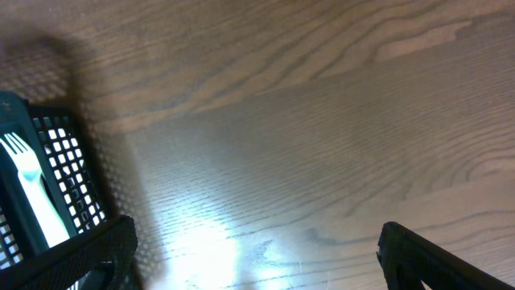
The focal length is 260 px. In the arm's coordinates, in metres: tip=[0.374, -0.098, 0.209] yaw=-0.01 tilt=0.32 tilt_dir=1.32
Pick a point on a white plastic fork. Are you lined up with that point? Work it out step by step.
White plastic fork: pixel (22, 154)
Spot straight below the gripper: (241, 150)
Error right in the picture ~ -0.240 m
Error up in the picture ~ -0.001 m
Picture right, in the arm's axes = (cos(yaw), sin(yaw)) = (cos(-0.01), sin(-0.01)) = (1.000, -0.010)
Picture up, in the arm's axes = (-sin(yaw), cos(yaw)) = (0.010, 1.000)
Move = error right * picture right + error up * picture up = -0.240 * (1.000, -0.010) + (-0.001) * (0.010, 1.000) = (-0.240, 0.001) m
Target = tip + move = (0.374, -0.098) + (-0.240, 0.001) = (0.134, -0.097) m
Distance to move = sqrt((-0.240)**2 + 0.001**2) = 0.240 m
Lined up (within 0.02 m)? 0.240 >= 0.02, so no
